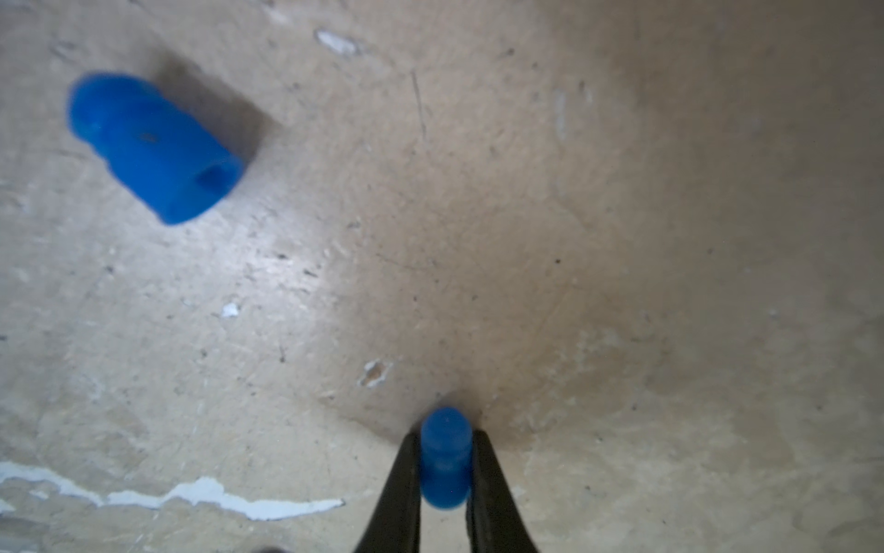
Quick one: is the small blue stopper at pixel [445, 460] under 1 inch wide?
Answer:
Yep
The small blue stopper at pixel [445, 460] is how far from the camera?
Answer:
3.1 inches
